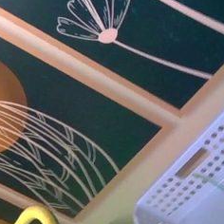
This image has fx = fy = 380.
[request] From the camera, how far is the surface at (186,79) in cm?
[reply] about 59.1 centimetres
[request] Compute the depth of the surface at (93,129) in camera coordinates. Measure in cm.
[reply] about 65.6 centimetres
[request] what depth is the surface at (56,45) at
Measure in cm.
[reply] about 56.6 centimetres
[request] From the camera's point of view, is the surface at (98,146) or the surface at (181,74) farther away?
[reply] the surface at (98,146)
